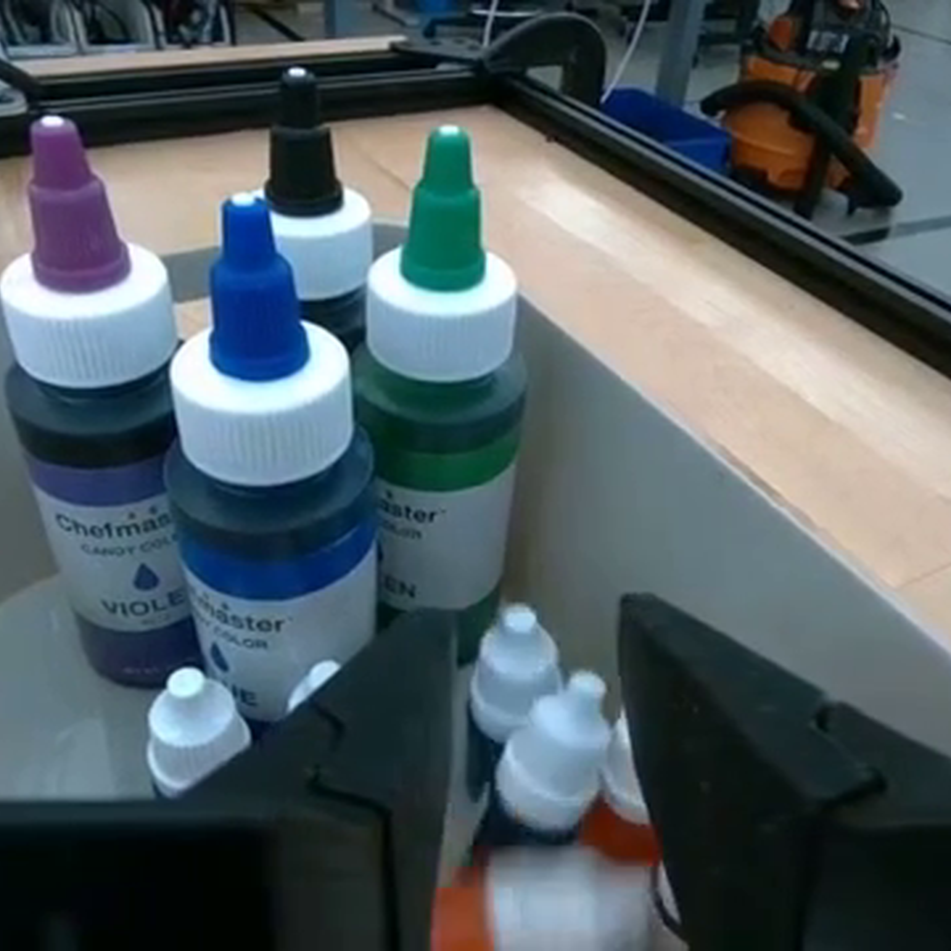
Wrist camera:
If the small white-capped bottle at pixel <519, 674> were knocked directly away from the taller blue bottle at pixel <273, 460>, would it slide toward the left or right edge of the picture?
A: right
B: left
A: right

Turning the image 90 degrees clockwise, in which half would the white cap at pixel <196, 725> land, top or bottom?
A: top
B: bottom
A: top

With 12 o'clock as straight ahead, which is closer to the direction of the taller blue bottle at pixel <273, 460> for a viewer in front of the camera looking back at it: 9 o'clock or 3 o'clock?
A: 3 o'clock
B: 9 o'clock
A: 3 o'clock

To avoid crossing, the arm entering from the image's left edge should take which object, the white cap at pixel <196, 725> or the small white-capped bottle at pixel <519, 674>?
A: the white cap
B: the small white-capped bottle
A: the white cap

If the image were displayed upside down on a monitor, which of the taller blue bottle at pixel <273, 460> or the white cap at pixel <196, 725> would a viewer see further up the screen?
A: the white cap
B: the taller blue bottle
A: the white cap

